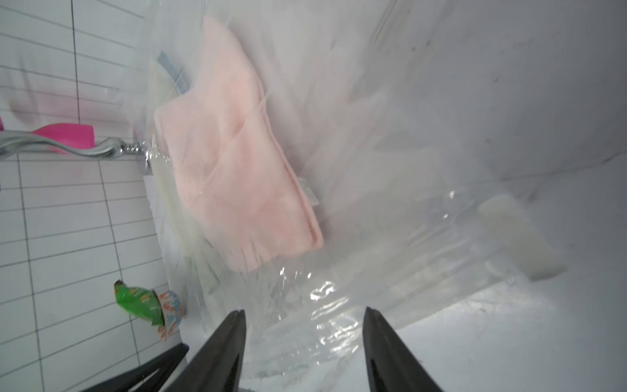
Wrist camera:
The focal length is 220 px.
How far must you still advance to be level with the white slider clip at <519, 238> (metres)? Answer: The approach depth from the fingertips to the white slider clip at <519, 238> is about 0.04 metres.
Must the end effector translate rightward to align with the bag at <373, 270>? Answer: yes
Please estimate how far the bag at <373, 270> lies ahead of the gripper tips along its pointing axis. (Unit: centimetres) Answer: The approach-axis offset between the TCP and the bag at <373, 270> is 8 centimetres.
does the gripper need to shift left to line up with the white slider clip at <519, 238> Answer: no
